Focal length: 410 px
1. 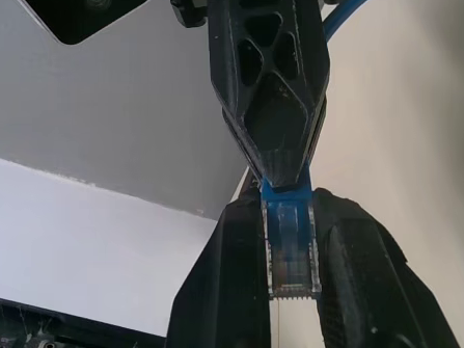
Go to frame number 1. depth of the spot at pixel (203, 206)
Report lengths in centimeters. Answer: 88.8 centimeters
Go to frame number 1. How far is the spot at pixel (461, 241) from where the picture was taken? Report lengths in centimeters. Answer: 17.3 centimeters
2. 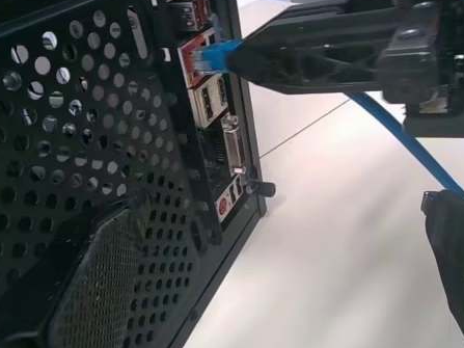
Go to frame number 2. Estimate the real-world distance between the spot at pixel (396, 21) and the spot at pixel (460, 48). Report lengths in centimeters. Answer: 2.0 centimeters
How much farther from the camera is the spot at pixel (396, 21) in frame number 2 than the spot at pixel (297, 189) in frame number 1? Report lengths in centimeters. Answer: 2.4 centimeters
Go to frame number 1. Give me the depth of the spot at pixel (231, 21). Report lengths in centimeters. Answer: 9.1 centimeters
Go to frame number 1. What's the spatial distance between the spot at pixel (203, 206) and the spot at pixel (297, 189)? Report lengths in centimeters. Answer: 80.1 centimeters
